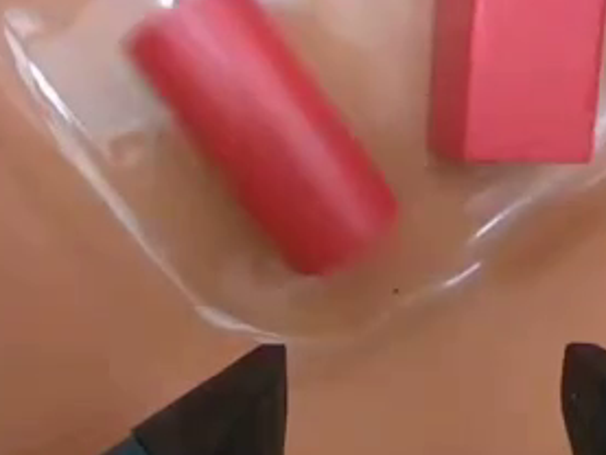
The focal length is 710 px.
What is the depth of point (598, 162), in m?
0.187
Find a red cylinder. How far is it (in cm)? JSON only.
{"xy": [263, 125], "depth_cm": 13.6}
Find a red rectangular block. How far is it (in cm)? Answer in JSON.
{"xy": [523, 7], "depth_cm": 14.5}
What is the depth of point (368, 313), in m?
0.189
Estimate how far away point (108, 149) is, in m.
0.166
